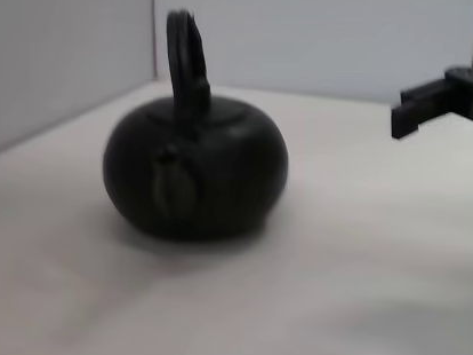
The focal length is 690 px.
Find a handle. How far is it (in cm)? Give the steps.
Position in the image: (191, 87)
Edges: (182, 10), (194, 122)
Span in the image = √((194 - 182)² + (122 - 10)²) = 113 px
True span ≈ 7.8 cm
Depth = focal length · true span / span in the image = 690 · 7.8 / 113 = 47.6 cm
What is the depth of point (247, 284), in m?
0.440
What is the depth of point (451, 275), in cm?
45.8
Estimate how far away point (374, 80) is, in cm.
83.6
